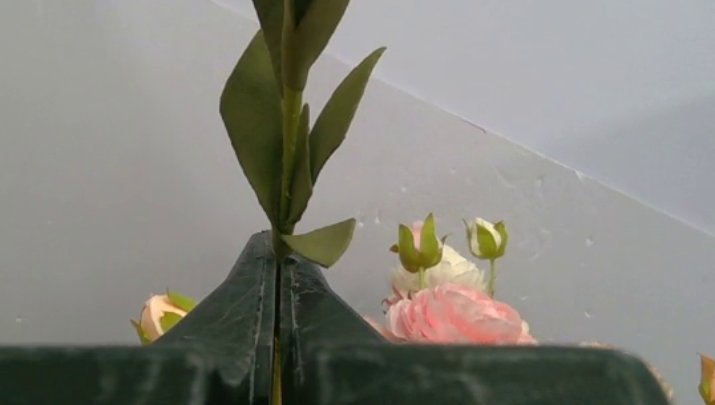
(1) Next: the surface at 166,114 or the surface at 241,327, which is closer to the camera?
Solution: The surface at 241,327
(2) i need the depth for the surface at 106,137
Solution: About 50.0 centimeters
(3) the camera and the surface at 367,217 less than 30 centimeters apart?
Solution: No
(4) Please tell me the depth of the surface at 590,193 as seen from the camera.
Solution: About 52.0 centimeters
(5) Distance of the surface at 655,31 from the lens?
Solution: About 50.1 centimeters
